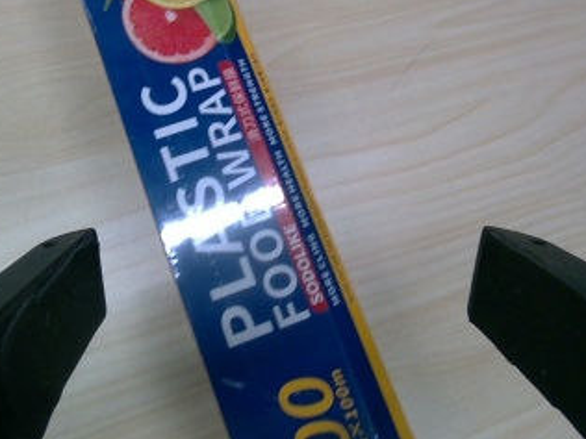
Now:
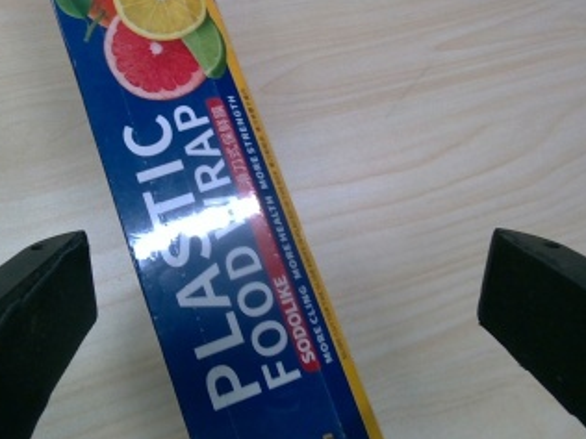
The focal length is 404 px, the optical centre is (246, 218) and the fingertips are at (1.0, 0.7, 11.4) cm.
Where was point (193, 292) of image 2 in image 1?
[208, 239]
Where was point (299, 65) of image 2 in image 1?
[305, 42]
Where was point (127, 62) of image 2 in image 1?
[143, 28]
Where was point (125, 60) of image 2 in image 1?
[141, 27]
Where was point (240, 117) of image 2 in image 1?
[249, 79]
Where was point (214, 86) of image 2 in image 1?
[225, 50]
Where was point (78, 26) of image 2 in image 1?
out of view
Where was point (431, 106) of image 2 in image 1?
[432, 80]
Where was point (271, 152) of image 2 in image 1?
[280, 112]
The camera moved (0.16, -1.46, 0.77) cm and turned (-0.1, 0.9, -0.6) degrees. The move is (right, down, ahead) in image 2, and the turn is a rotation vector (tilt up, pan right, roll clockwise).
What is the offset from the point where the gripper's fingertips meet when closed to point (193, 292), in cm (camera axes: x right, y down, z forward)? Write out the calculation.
In image 1: (208, 239)
Lens distortion: small
Corrected for the turn = (208, 239) rotated by (0.1, -0.9, 0.6) degrees = (201, 238)
Disparity in y = 238 - 292 = -54 px
Pixels from centre = 238 - 218 = 20 px
Depth = (focal length * move down - pixels from centre * move ahead) / disparity = (404 * (-1.46) - 20 * 0.77) / (-54) = (-589.84 - 15.4) / (-54) = -605.24 / (-54) = 11.2 cm
Right of the camera = (x - centre x) * depth / focal length = (193 - 246) * 11.2 / 404 = -1.5 cm
Down from the camera = (y - centre y) * depth / focal length = (292 - 218) * 11.2 / 404 = 2.1 cm
Offset = (right, down, depth) - fingertips = (-1.5, 2.1, 11.2) - (1.0, 0.7, 11.4) = (-2.5, 1.4, -0.2) cm
Between the fingers? maybe
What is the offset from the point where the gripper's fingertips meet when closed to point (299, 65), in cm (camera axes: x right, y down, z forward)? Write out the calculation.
In image 1: (305, 42)
Lens distortion: small
Corrected for the turn = (305, 42) rotated by (0.1, -0.9, 0.6) degrees = (300, 42)
Disparity in y = 42 - 65 = -23 px
Pixels from centre = 42 - 218 = -176 px
Depth = (focal length * move down - pixels from centre * move ahead) / disparity = (404 * (-1.46) - (-176) * 0.77) / (-23) = (-589.84 - (-135.52)) / (-23) = -454.32 / (-23) = 19.8 cm
Right of the camera = (x - centre x) * depth / focal length = (299 - 246) * 19.8 / 404 = 2.6 cm
Down from the camera = (y - centre y) * depth / focal length = (65 - 218) * 19.8 / 404 = -7.5 cm
Offset = (right, down, depth) - fingertips = (2.6, -7.5, 19.8) - (1.0, 0.7, 11.4) = (1.6, -8.2, 8.4) cm
Between the fingers? no
